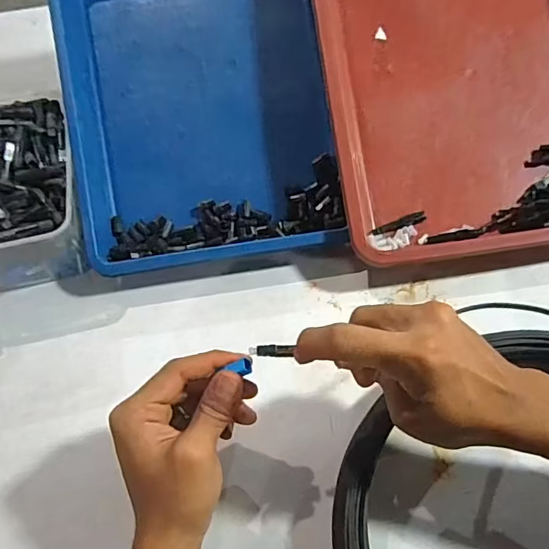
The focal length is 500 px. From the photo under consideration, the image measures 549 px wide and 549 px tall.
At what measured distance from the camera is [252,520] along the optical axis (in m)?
0.341

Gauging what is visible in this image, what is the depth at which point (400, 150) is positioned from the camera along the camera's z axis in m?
0.479

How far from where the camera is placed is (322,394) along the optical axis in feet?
1.275

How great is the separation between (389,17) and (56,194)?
338mm

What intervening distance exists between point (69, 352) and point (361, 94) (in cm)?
34.9

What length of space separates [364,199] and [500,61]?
0.597 feet

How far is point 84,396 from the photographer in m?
0.422

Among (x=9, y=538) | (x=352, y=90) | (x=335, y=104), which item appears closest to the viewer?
(x=9, y=538)

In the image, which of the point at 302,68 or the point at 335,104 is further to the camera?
the point at 302,68

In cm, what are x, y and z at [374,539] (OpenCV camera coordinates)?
(7.0, 18.6, 31.6)

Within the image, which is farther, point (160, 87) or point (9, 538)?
point (160, 87)

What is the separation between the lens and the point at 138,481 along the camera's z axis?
28.3cm

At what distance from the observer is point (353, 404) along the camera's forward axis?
37.7 centimetres

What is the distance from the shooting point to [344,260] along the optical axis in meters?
0.452

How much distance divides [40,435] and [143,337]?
11.3 centimetres

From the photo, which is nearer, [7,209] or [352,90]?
[7,209]

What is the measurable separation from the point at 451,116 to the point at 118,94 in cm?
31.0

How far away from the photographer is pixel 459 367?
0.246 meters

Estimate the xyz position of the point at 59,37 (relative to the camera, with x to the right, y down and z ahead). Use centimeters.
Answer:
(-17.8, -19.3, 49.7)

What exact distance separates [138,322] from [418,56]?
35.4 centimetres

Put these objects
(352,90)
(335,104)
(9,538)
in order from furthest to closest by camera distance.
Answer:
(352,90) > (335,104) > (9,538)

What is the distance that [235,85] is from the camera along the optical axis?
51.8cm

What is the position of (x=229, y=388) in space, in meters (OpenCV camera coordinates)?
(-0.026, 0.070, 0.296)
